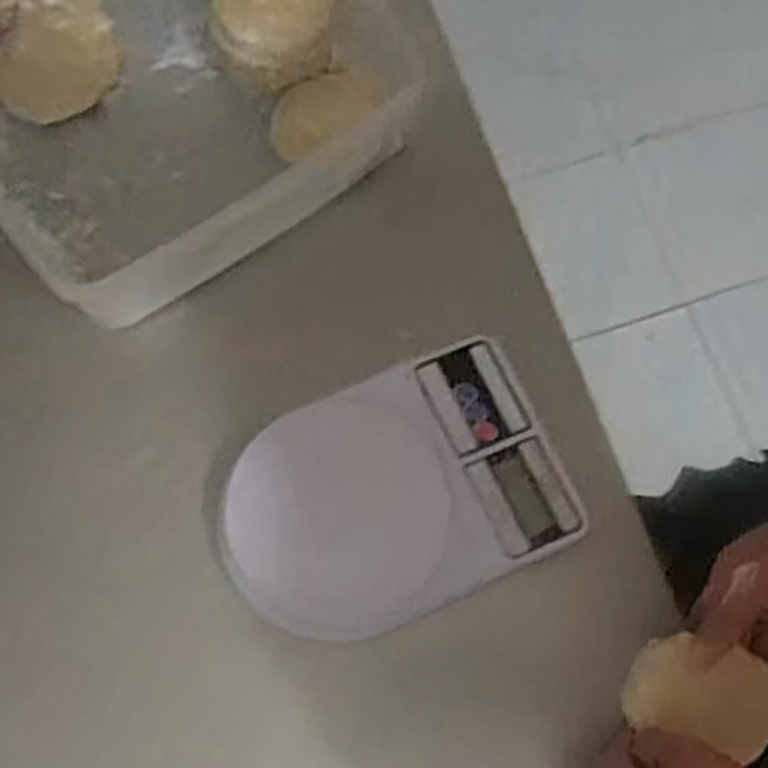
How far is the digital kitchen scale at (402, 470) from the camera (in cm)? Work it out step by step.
Edges: (231, 581), (544, 428)
Real span: about 21.8 cm
Apparent span = sqrt((544 - 231)^2 + (581 - 428)^2) = 348 px
Focal length: about 920 px
Distance from the camera = focal length * real span / apparent span = 920 * 21.8 / 348 = 57.6 cm
